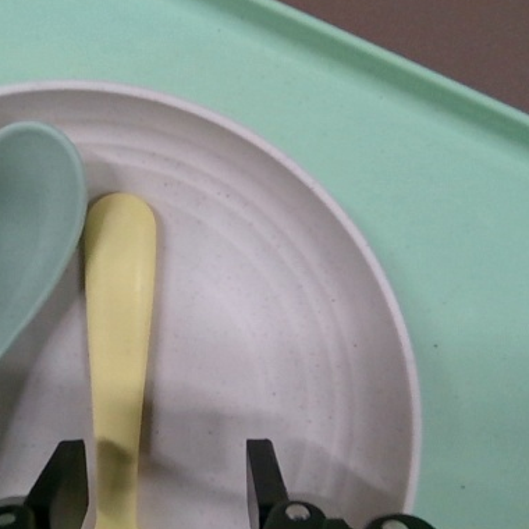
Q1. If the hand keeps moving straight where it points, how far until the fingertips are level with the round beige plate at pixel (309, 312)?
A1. roughly 12 millimeters

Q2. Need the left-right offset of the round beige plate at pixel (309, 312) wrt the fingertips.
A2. right: 45 millimeters

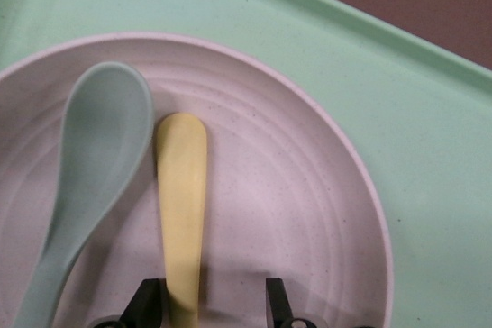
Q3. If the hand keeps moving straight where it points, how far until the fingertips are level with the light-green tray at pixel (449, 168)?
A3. roughly 7 millimeters

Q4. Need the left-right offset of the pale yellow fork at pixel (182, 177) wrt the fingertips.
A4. left: 11 millimeters

